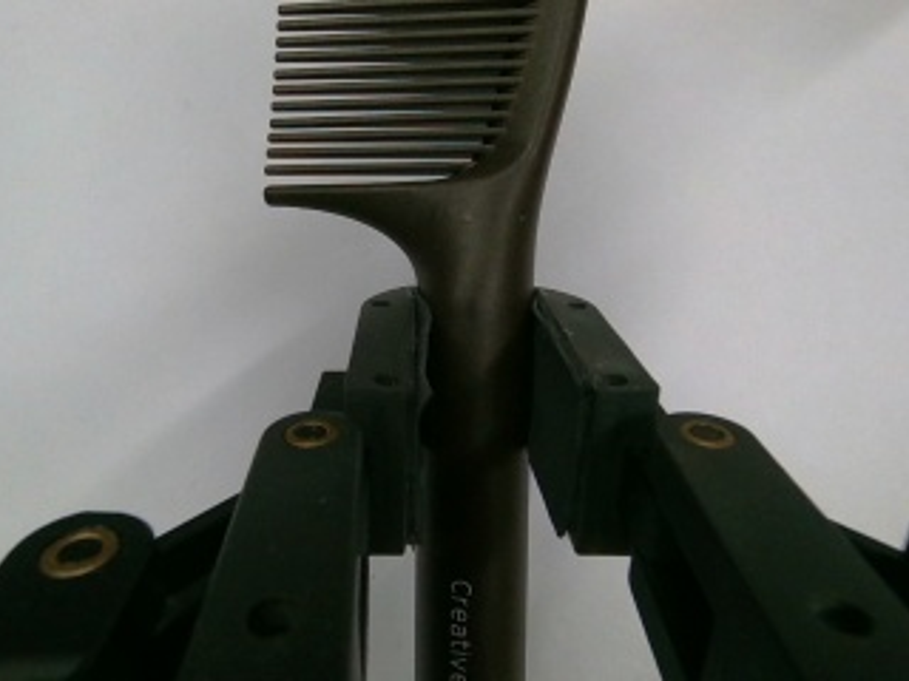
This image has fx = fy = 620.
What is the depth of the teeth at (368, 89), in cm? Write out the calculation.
Actual size ≈ 3.8 cm
Edge pixels: (274, 89), (512, 89)
Size in the image = 512 − 274 = 238 px
Distance from the camera = focal length × actual size / size in the image = 620 × 3.8 / 238 = 9.9 cm
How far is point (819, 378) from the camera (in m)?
0.16
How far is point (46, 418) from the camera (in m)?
0.15
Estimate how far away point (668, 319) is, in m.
0.16
